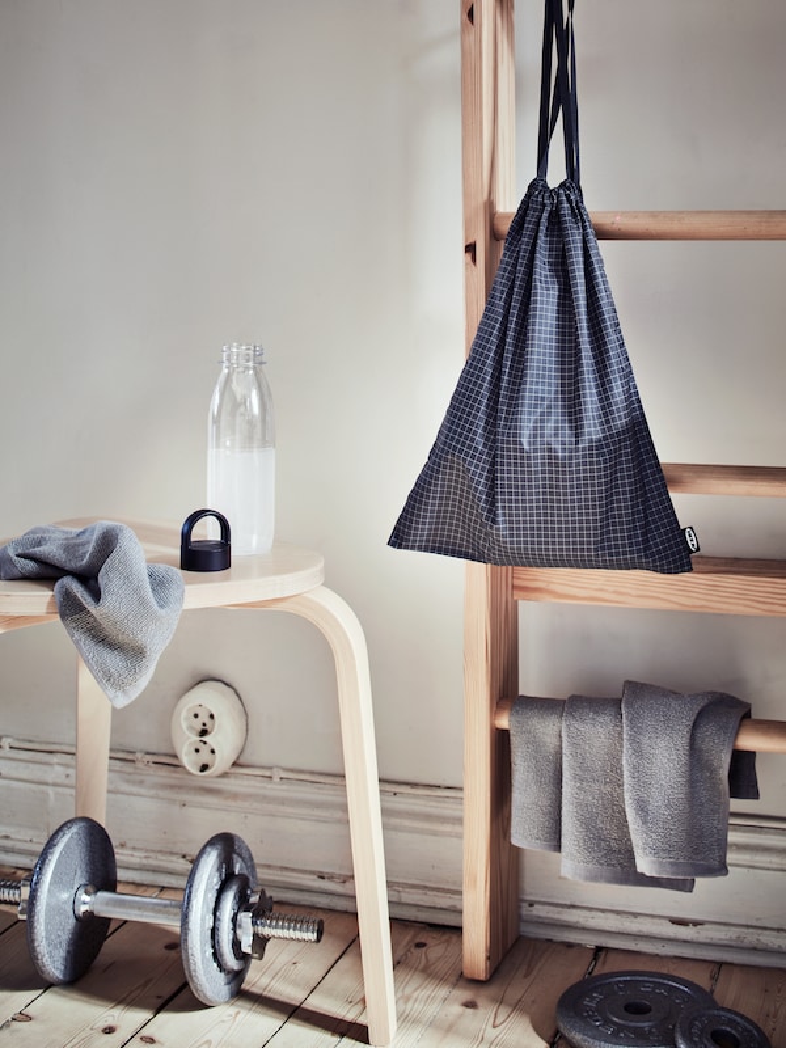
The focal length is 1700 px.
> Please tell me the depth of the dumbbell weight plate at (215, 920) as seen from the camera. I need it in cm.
185.0
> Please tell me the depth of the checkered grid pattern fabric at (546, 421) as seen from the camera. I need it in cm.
173.3
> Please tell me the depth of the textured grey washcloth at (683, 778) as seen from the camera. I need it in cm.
181.5
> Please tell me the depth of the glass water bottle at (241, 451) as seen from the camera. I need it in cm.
183.7
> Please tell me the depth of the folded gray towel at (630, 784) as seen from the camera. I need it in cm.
182.2
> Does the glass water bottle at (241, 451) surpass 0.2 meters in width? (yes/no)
No.
